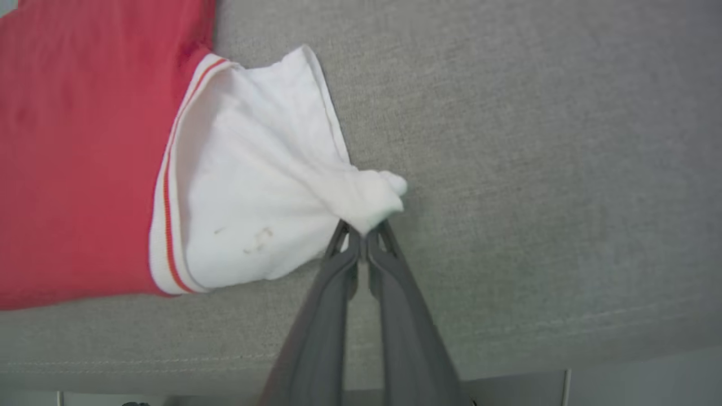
pixel [497, 237] z distance from camera:
11 centimetres
distance from camera to pixel [180, 105]:
15 centimetres
camera range to pixel [75, 373]:
17 centimetres
